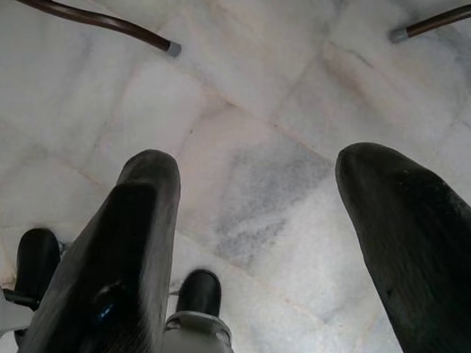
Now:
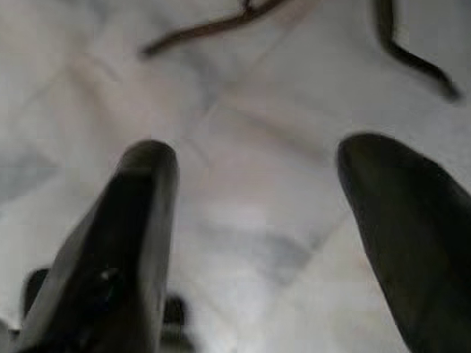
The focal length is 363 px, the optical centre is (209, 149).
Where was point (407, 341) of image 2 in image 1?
on the gripper
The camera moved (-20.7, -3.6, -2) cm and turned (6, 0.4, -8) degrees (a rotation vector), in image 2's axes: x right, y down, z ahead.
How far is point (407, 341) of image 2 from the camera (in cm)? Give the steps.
Match in image 1: it moves with the camera, so can't triangulate
Depth by eye ≈ 7.3 cm
